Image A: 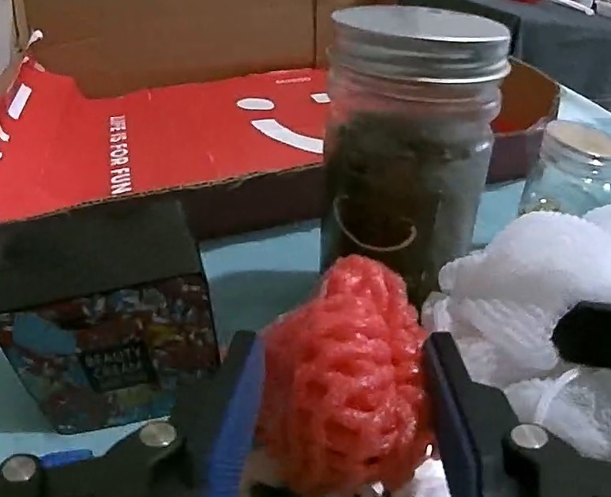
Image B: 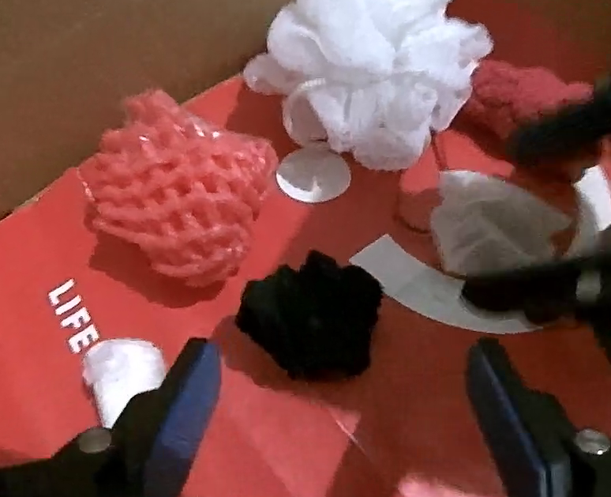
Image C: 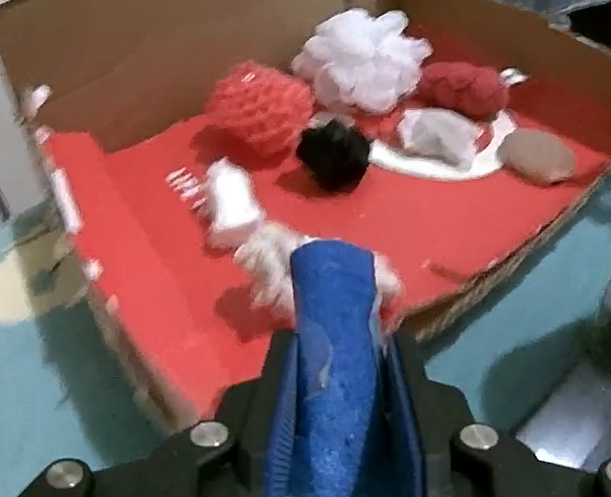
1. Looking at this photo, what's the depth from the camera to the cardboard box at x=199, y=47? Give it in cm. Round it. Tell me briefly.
Maybe 32 centimeters.
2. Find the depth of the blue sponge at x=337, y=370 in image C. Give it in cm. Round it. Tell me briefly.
Depth: 11 centimeters.
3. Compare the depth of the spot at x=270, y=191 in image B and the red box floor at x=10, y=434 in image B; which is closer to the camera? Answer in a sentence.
The red box floor at x=10, y=434 in image B is closer to the camera.
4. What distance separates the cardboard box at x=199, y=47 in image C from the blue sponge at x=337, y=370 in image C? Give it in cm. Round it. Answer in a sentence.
That's roughly 29 centimeters.
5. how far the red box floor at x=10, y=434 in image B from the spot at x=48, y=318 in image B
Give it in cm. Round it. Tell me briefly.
Around 5 centimeters, point to point.
